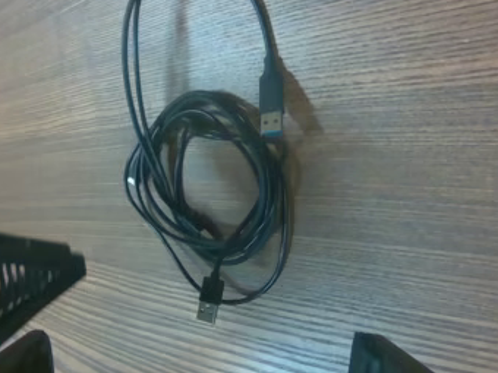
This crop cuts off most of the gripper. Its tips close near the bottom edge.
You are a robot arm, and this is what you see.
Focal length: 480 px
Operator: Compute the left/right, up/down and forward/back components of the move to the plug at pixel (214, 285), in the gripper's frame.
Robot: 0.4 centimetres right / 13.5 centimetres down / 20.3 centimetres forward
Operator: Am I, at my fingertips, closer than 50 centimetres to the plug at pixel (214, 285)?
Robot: yes
